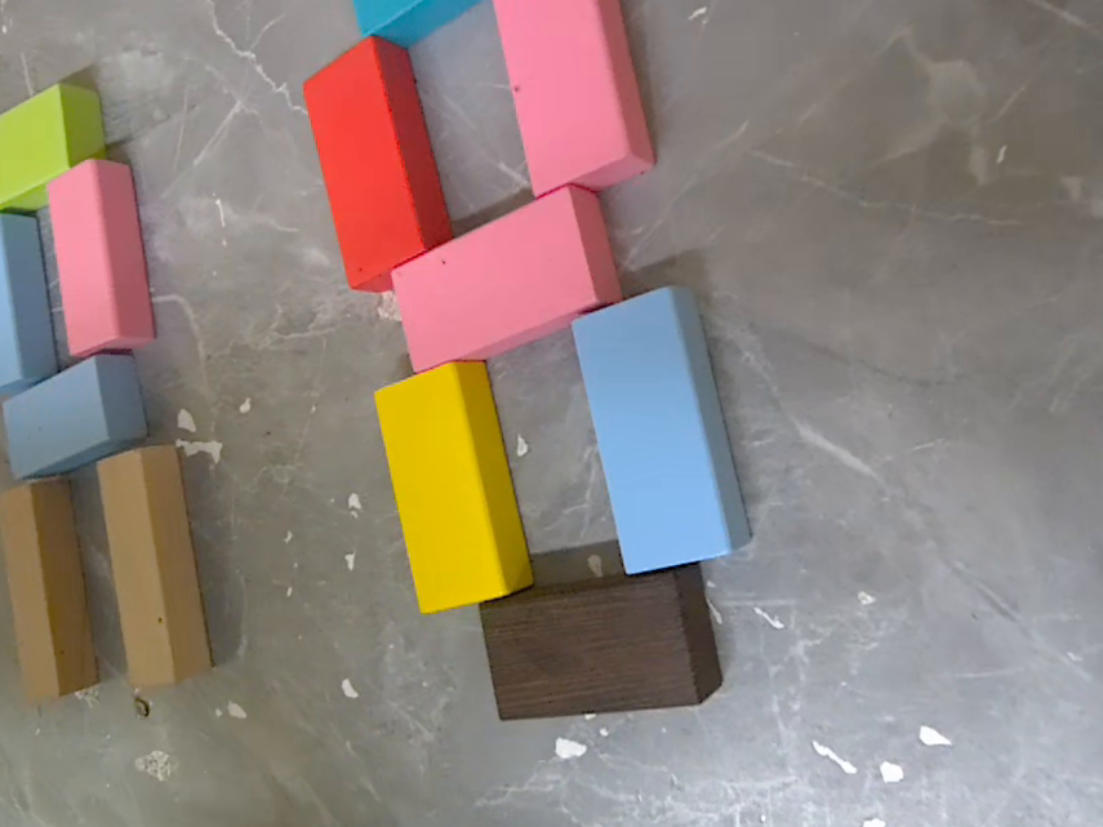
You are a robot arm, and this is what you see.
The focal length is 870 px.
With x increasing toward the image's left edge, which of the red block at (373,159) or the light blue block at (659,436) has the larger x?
The red block.
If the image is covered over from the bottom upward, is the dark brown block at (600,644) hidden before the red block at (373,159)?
Yes.
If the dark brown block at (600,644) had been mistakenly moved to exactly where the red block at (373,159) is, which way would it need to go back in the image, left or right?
Right.
